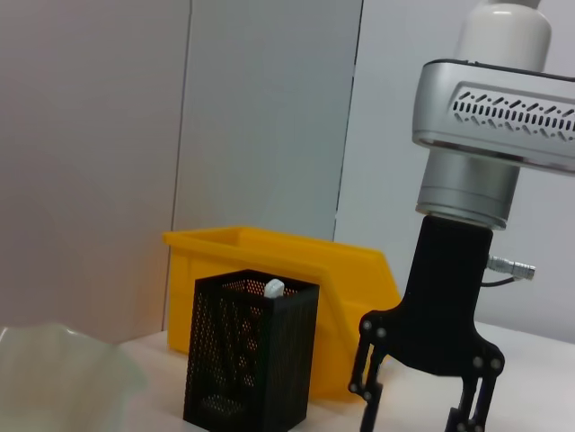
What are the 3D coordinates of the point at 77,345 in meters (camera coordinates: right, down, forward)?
(-0.154, 0.096, 0.418)

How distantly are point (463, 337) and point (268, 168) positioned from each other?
482mm

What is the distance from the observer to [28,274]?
0.471 metres

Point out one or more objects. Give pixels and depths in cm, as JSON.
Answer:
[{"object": "pen holder", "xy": [250, 359], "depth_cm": 38.7}]

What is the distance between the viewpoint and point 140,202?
0.565m

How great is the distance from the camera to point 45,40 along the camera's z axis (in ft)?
1.485

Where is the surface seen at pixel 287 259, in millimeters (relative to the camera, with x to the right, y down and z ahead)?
(5, 36, 476)

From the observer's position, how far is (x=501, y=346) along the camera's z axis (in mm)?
703

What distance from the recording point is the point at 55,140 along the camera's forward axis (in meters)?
0.474

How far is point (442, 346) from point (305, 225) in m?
0.565

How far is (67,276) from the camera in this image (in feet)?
1.657

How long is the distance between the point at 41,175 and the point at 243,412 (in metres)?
0.260

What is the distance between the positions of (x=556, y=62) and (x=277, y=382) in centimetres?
65.0

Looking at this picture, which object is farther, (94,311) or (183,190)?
(183,190)

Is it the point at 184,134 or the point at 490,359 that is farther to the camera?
the point at 184,134

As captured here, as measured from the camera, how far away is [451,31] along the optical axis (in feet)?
2.799

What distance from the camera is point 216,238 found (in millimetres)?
611

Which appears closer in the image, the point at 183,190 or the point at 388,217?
the point at 183,190
